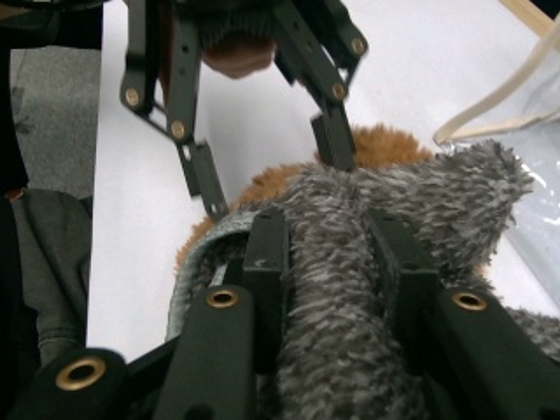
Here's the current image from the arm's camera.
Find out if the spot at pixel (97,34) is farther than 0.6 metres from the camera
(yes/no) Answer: Yes.
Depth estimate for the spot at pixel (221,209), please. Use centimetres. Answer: The estimated depth of the spot at pixel (221,209) from the camera is 16.0 centimetres.
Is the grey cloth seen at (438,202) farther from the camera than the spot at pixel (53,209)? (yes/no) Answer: No.
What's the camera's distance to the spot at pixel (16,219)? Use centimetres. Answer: Looking through the camera, the spot at pixel (16,219) is about 34.7 centimetres away.
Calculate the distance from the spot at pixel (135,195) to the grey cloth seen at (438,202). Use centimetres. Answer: The distance separating the spot at pixel (135,195) and the grey cloth seen at (438,202) is roughly 22.4 centimetres.
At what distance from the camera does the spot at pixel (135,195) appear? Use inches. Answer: The spot at pixel (135,195) is at a depth of 10.6 inches.
